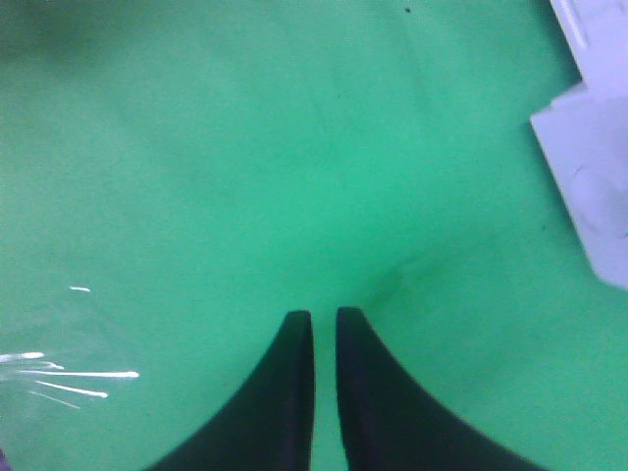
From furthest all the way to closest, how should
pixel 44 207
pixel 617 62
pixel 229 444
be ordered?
pixel 44 207 > pixel 617 62 > pixel 229 444

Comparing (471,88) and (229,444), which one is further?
(471,88)

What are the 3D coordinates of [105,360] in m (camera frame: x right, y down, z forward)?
(-0.099, 0.067, 0.234)

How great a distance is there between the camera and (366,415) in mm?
76

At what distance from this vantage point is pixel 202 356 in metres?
0.239

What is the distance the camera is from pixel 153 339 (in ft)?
0.770

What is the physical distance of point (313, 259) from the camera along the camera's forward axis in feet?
0.798

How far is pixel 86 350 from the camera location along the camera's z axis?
232 millimetres

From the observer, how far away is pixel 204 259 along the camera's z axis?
23.5 centimetres

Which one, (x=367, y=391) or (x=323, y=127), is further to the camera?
(x=323, y=127)

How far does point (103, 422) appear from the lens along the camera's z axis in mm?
234

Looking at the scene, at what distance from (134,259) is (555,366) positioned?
22.6 centimetres

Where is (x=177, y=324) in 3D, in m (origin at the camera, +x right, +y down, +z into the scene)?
(-0.066, 0.051, 0.235)

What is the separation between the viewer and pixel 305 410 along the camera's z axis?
0.302 feet

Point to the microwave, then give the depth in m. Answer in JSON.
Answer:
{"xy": [588, 167], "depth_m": 0.215}

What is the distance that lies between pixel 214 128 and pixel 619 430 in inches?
10.81

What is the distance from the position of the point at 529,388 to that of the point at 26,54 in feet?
0.973

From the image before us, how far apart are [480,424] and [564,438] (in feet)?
0.167
